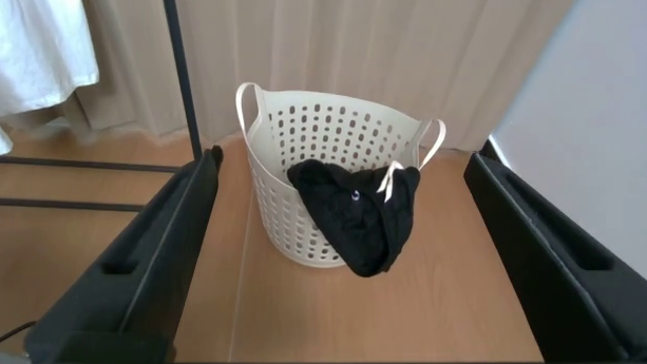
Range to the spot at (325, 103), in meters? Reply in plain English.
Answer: Seen from the camera, the spot at (325, 103) lies at a depth of 0.917 m.
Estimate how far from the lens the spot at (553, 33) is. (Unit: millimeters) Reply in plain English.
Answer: The estimated depth of the spot at (553, 33) from the camera is 998 mm.
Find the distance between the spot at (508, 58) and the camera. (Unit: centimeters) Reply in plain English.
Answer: The distance between the lens and the spot at (508, 58) is 104.5 cm.
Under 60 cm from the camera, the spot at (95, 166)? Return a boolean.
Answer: False
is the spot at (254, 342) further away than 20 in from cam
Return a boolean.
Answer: True
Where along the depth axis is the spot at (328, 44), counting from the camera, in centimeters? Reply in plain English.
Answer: The spot at (328, 44) sits 97.1 cm from the camera.
